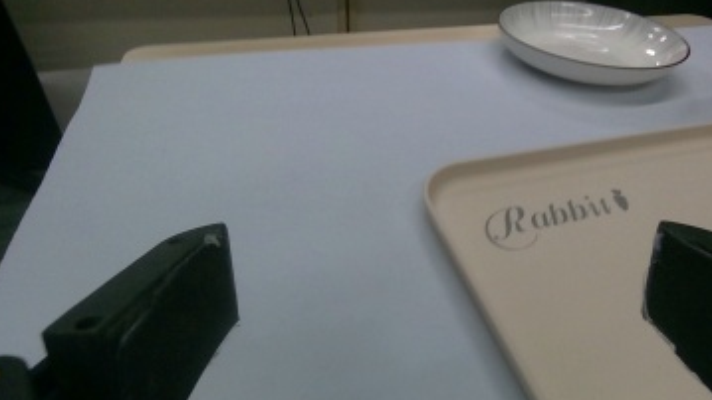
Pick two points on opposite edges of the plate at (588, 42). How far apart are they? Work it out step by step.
Real size ≈ 17.2 cm
Opposite edges: (500, 28), (684, 59)
Apparent size = sqrt((684 - 500)^2 + (59 - 28)^2) = 187 px
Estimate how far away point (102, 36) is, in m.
1.242
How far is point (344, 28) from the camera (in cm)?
150.2
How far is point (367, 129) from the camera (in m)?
0.322
